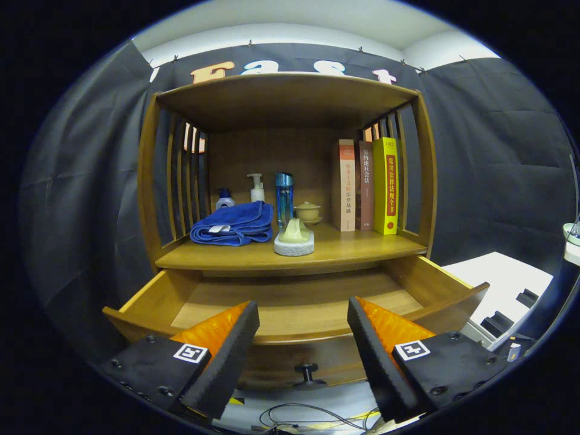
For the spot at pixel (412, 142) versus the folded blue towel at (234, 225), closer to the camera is the folded blue towel at (234, 225).
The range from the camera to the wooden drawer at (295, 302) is 0.370 meters.
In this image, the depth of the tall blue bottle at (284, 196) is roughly 0.591 meters.
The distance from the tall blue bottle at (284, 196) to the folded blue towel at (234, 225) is 0.218 meters.
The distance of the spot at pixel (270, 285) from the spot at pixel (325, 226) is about 0.252 meters.
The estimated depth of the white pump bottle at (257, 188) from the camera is 0.600 meters.
